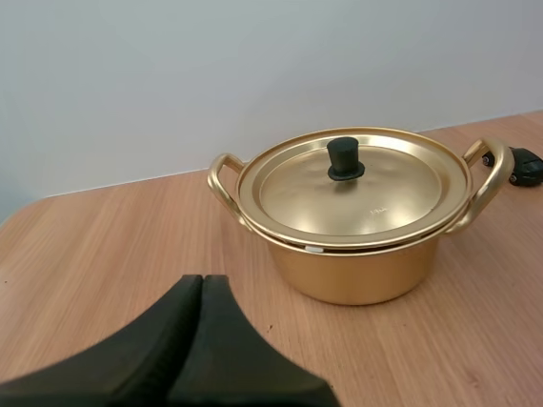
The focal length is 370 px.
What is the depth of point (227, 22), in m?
0.40
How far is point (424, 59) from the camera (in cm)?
43.0
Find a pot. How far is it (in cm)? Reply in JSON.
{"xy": [352, 260], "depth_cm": 23.1}
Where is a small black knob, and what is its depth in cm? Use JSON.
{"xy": [345, 157], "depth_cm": 26.7}
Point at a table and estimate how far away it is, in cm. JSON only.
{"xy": [67, 256], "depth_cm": 38.7}
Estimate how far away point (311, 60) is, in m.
0.43
